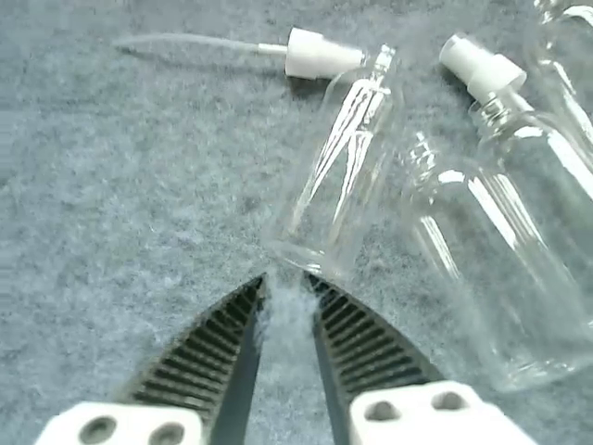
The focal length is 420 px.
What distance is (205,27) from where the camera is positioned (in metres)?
0.243

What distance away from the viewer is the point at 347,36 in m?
0.236

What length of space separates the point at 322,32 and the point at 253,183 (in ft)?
0.320

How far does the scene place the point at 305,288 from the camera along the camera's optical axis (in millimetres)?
121

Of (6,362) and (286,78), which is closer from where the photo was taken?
(6,362)

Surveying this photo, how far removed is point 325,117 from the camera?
8.73 inches

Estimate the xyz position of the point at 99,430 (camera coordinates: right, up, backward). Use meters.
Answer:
(-0.033, -0.035, -0.070)

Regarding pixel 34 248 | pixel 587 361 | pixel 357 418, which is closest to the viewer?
pixel 357 418

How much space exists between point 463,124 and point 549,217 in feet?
0.201

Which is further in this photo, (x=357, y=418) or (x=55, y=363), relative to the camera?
(x=55, y=363)

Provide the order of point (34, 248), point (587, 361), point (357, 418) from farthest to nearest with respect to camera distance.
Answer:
point (34, 248), point (587, 361), point (357, 418)

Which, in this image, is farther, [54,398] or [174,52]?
[174,52]

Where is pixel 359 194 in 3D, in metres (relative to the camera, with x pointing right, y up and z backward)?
(0.031, 0.013, -0.208)

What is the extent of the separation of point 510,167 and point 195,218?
6.21 inches

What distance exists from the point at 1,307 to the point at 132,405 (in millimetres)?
169

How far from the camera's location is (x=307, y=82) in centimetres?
22.9

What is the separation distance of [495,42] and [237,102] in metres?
0.144

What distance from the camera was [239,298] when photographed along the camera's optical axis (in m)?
0.116

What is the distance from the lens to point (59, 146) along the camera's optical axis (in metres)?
0.226

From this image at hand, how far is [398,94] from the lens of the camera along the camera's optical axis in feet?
0.733

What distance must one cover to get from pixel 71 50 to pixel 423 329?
0.805 feet

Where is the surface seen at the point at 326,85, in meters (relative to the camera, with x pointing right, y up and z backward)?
(0.016, 0.073, -0.228)

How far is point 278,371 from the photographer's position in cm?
18.4
